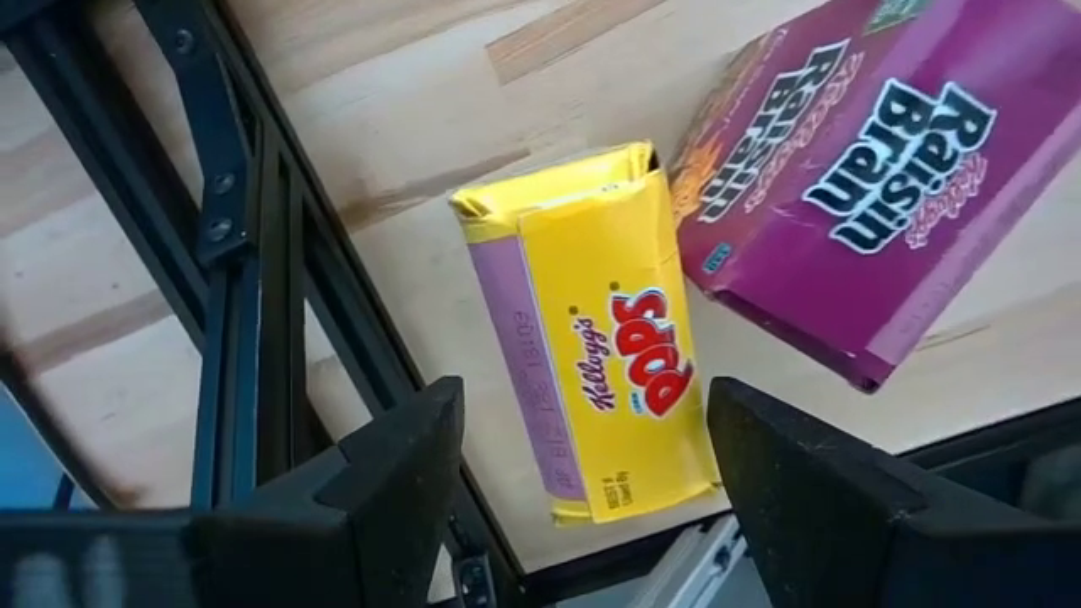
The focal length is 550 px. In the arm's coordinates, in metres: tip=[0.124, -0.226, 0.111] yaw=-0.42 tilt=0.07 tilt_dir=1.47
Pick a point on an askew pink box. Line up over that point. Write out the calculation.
Askew pink box: pixel (884, 137)
Spot straight below the gripper: (594, 401)
Error right in the picture ≈ 0.051 m
Error up in the picture ≈ 0.051 m
Picture right, in the arm's axes = (cos(yaw), sin(yaw)) = (cos(-0.42), sin(-0.42)) = (0.913, -0.408)
Picture up, in the arm's axes = (-sin(yaw), cos(yaw)) = (0.408, 0.913)
Move = error right × picture right + error up × picture up = 0.051 × (0.913, -0.408) + 0.051 × (0.408, 0.913) = (0.067, 0.026) m
Goal = tip + move = (0.124, -0.226) + (0.067, 0.026) = (0.191, -0.200) m
Length of the move = √(0.067² + 0.026²) = 0.072 m
Already lined up (within 0.02 m)? 0.072 ≥ 0.02, so no
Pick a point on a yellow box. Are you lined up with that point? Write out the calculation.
Yellow box: pixel (568, 227)
Spot straight below the gripper: (594, 401)
Error right in the picture ≈ -0.006 m
Error up in the picture ≈ 0.036 m
Picture right, in the arm's axes = (cos(yaw), sin(yaw)) = (cos(-0.42), sin(-0.42)) = (0.913, -0.408)
Picture up, in the arm's axes = (-sin(yaw), cos(yaw)) = (0.408, 0.913)
Move = error right × picture right + error up × picture up = -0.006 × (0.913, -0.408) + 0.036 × (0.408, 0.913) = (0.009, 0.035) m
Goal = tip + move = (0.124, -0.226) + (0.009, 0.035) = (0.133, -0.191) m
Length of the move = √(0.009² + 0.035²) = 0.036 m
Lined up (within 0.02 m)? 0.036 ≥ 0.02, so no
